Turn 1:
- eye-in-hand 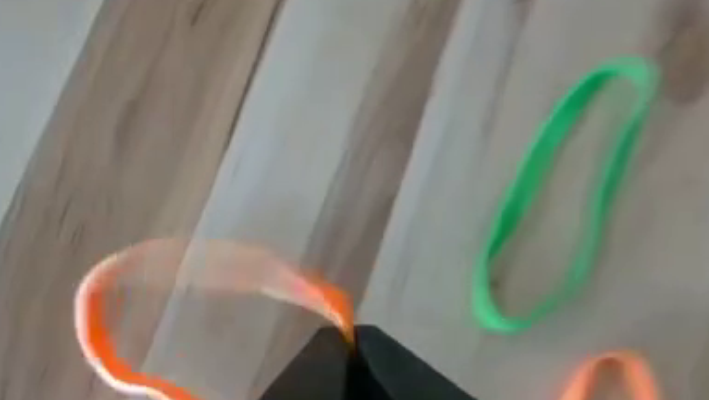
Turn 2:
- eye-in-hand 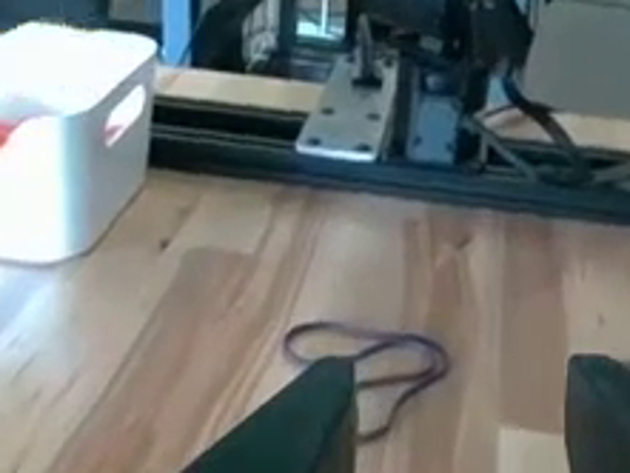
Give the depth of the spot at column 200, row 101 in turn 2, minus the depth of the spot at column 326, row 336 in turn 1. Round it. 54 cm.
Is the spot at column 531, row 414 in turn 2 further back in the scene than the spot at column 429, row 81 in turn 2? Nope.
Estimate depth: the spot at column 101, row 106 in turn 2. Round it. Roughly 46 cm.
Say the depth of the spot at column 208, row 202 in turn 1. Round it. Roughly 14 cm.
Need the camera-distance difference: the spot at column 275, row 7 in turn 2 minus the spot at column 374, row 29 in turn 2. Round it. Roughly 218 cm.
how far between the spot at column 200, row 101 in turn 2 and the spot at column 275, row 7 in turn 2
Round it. Roughly 217 cm.
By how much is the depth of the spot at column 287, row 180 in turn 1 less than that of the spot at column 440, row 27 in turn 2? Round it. 35 cm.
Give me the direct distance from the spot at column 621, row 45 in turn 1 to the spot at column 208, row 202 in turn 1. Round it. Roughly 12 cm.
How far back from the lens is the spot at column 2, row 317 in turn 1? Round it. Roughly 13 cm.
